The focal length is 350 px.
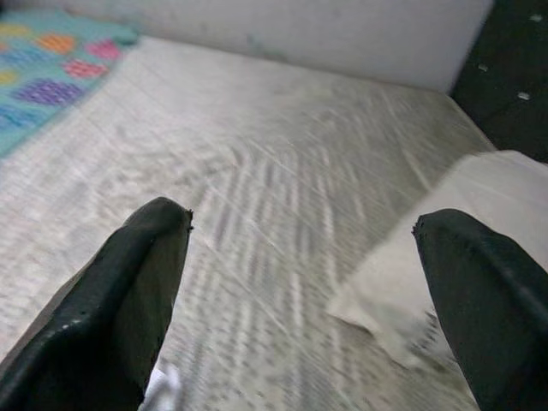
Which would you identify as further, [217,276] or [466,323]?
[217,276]

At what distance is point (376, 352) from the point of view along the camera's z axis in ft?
1.588

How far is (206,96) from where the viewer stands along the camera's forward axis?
1015 millimetres

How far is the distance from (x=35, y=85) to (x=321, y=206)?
0.795 meters

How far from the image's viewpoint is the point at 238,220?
2.100 ft

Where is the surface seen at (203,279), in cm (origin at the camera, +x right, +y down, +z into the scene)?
(-10.6, 11.6, 52.8)

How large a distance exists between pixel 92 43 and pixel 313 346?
46.70 inches

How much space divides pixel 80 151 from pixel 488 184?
79.4 cm

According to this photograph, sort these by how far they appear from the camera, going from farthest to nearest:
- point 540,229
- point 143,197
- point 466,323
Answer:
point 143,197, point 540,229, point 466,323

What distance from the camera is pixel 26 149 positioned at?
27.47 inches

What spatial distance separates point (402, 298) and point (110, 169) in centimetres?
57.8

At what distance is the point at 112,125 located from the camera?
0.814m

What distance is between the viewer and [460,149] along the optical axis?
1.031 meters

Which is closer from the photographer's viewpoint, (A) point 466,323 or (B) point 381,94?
(A) point 466,323

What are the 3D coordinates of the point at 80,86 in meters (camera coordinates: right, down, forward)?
(-0.520, -0.315, 0.935)

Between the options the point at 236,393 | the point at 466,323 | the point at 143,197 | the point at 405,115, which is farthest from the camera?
the point at 405,115

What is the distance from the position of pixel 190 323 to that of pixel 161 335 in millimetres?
417

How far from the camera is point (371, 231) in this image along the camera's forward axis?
0.681m

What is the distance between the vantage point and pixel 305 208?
27.54 inches

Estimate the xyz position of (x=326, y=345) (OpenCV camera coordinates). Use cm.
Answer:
(7.4, 19.7, 48.0)

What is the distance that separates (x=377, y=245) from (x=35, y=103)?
2.779 ft

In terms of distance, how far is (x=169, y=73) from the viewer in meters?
1.098
